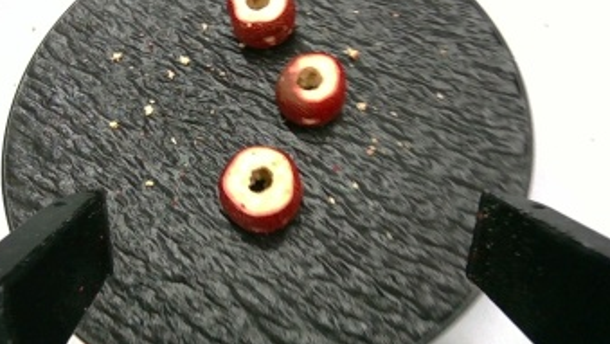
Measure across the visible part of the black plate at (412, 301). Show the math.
Actual size ~ 19.9 cm
Edge pixels: (2, 174), (529, 174)
Apparent size = 529 - 2 = 527 px
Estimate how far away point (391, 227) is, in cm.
14.2
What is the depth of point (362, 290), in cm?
13.3
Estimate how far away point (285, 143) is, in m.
0.164
